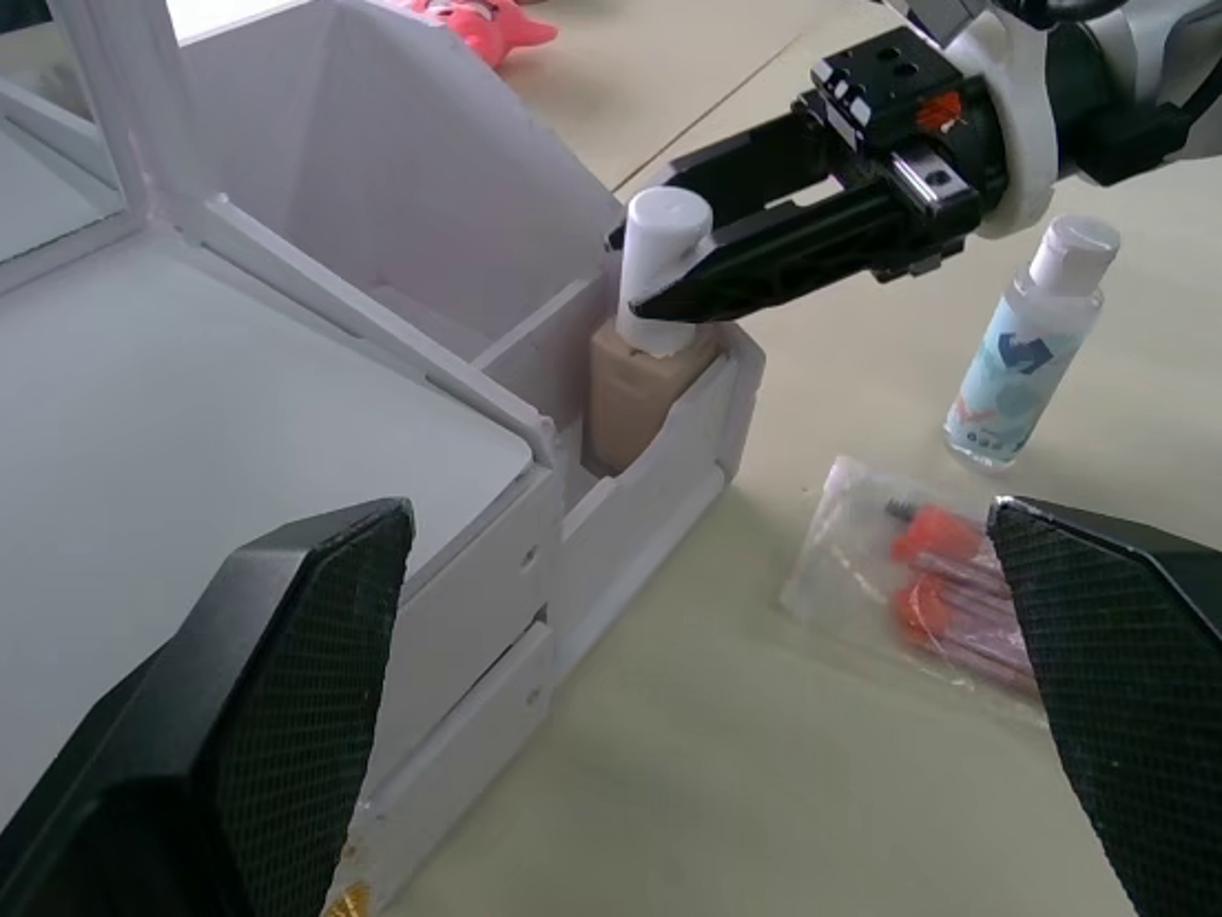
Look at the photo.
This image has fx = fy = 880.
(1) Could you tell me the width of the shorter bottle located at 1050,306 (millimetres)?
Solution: 31
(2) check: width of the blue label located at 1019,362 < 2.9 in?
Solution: Yes
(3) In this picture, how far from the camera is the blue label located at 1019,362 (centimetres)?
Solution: 31
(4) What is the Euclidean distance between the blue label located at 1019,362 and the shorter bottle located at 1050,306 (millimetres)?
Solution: 24
